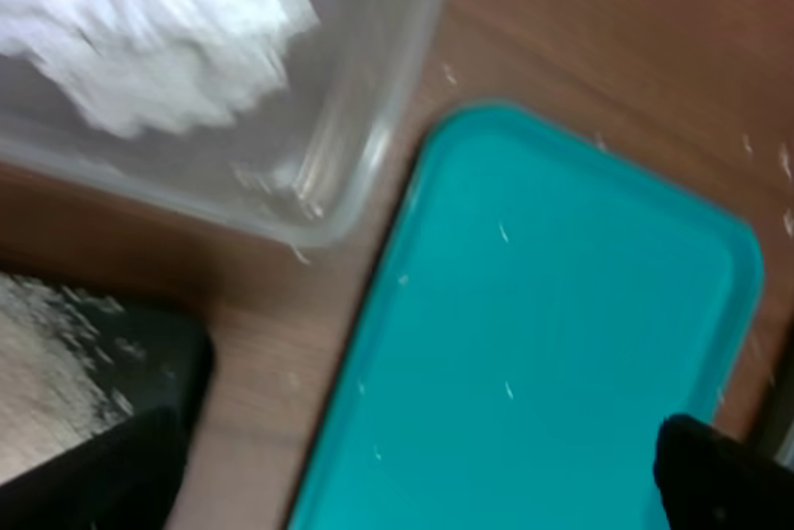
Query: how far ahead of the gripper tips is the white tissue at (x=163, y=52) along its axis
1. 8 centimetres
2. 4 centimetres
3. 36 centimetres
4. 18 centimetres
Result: 4.
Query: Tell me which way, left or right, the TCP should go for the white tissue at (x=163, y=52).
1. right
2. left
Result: 2.
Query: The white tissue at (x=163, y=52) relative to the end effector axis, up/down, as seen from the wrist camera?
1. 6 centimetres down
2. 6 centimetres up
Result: 2.
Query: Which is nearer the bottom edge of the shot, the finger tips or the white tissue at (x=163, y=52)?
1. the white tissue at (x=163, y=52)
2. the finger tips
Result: 2.
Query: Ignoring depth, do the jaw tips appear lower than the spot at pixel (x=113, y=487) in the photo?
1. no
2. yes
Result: 1.
